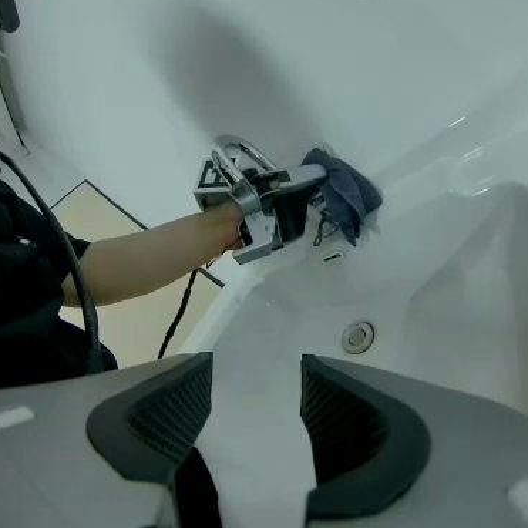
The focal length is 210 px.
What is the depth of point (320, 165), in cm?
30.3
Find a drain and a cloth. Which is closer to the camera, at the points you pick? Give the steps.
Drain: at (357, 335), depth ≈ 36.3 cm
Cloth: at (345, 191), depth ≈ 29.0 cm
Comparison: 29.0 < 36.3
Closer to the camera: cloth
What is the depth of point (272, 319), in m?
0.565
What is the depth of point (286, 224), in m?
0.327
